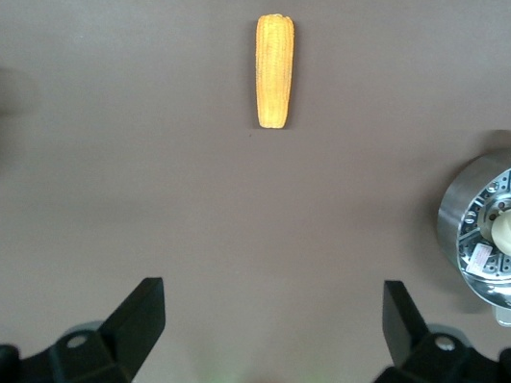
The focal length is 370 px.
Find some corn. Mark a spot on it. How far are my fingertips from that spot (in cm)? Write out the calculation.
Where the fingertips would meet: at (277, 289), depth: about 16.4 cm
Corn: at (274, 27), depth: about 48.7 cm
Forward = object depth - fingertip depth = 48.7 - 16.4 = 32.3 cm
Right of the fingertips: about -2.5 cm
Down from the fingertips: about -22.5 cm
Straight-line distance = sqrt(forward^2 + right^2 + down^2) = sqrt(32.3^2 + (-2.5)^2 + (-22.5)^2) = 39.4 cm
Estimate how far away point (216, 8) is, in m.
0.522
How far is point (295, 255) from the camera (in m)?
0.613
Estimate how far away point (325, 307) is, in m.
0.637
